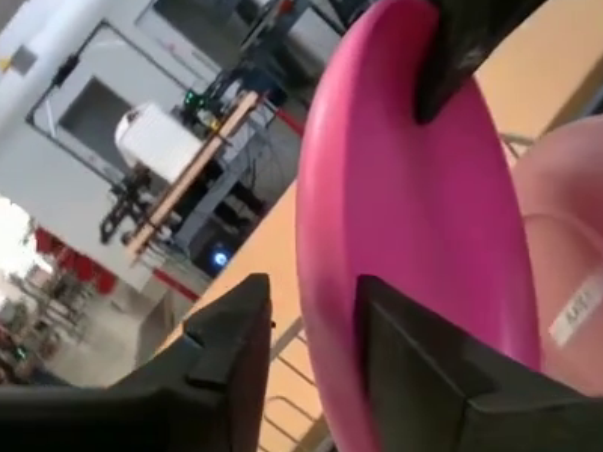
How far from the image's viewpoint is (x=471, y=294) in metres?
0.224

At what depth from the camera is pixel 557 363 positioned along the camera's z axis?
1.003 feet

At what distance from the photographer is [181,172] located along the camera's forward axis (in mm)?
3131

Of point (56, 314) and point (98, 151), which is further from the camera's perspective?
point (56, 314)

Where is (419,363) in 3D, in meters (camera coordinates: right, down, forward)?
(0.017, 0.020, 0.073)

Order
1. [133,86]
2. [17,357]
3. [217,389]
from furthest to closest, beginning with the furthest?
[133,86] > [17,357] > [217,389]

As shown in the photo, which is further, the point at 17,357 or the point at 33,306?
the point at 33,306

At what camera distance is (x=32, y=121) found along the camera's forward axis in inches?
152.45

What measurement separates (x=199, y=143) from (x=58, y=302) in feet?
8.327

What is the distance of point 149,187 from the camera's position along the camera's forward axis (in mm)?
3343

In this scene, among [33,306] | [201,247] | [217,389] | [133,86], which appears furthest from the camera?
[33,306]

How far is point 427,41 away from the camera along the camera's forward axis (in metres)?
0.210

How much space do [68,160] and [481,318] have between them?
4.411m

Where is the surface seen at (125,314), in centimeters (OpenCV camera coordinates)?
(-175.9, 88.1, 477.8)

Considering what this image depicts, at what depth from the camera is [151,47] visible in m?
3.913

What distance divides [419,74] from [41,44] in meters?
4.413

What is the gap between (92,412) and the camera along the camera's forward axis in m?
0.034

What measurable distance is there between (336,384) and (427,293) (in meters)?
0.103

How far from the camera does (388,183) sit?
7.79 inches

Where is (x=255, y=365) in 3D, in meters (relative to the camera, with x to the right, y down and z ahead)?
(-0.006, 0.019, 0.066)

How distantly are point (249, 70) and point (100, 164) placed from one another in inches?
63.44

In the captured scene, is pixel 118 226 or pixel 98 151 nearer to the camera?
pixel 118 226

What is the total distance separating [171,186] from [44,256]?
2216 mm
